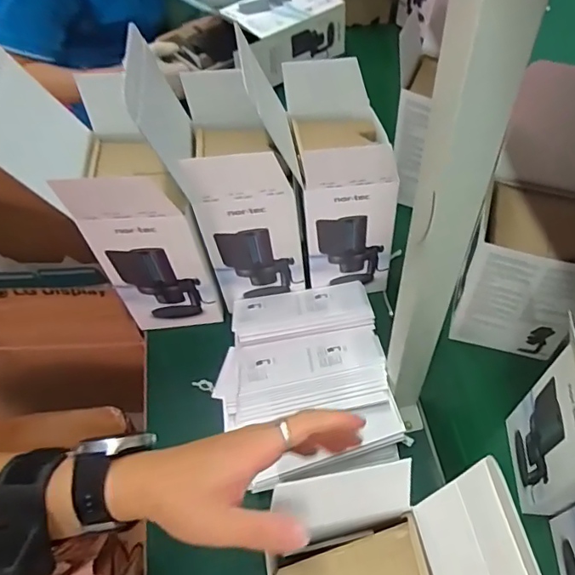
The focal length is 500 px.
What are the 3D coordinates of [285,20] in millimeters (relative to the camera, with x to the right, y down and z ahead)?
(1, -545, 1027)

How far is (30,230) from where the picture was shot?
4.636 ft

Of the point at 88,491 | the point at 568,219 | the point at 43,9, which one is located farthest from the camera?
the point at 43,9

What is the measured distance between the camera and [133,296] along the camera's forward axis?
0.696 m

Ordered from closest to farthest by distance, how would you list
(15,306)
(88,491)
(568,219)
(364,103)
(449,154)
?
(449,154), (88,491), (568,219), (364,103), (15,306)

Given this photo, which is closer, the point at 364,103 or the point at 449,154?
the point at 449,154

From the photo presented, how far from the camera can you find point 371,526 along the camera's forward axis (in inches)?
15.54

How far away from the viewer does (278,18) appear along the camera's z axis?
1.017 metres

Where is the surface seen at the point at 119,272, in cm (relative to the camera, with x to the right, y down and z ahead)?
(-19.4, -1.9, 65.2)

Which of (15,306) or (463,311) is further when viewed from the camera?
(15,306)

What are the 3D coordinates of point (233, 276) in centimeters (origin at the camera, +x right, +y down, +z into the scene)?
(-6.6, -1.6, 69.4)

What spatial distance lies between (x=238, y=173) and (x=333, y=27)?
693 mm

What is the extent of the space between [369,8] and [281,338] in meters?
0.950

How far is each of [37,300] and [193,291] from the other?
1.640ft

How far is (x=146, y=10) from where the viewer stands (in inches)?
47.34

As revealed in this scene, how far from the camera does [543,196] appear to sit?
56.5 cm

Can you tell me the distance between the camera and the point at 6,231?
1.411 m

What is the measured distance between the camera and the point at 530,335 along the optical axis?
644 mm

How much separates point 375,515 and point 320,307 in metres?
0.351

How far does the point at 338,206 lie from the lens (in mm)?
605

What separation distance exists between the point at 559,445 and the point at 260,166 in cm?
41.5

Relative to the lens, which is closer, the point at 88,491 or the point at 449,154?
the point at 449,154

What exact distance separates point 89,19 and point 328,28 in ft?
1.484
